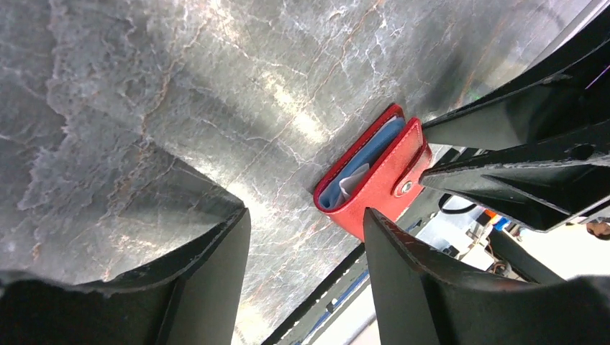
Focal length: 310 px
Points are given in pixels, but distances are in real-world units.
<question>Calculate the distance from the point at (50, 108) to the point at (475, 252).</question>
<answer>1071mm</answer>
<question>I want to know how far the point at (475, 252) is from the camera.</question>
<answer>945mm</answer>
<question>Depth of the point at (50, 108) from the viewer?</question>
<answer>75mm</answer>
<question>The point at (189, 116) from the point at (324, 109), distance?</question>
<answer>63mm</answer>
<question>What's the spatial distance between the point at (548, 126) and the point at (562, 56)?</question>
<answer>44mm</answer>
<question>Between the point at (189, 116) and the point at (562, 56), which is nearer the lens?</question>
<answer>the point at (189, 116)</answer>
